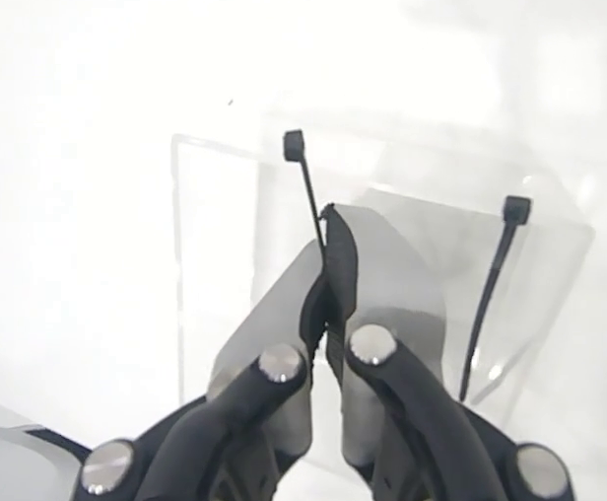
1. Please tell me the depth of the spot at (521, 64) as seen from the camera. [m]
0.105 m
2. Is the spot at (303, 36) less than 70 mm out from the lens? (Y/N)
N
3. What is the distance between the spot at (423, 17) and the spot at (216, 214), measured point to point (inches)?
3.6 in
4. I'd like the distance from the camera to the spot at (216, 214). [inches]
6.3 in
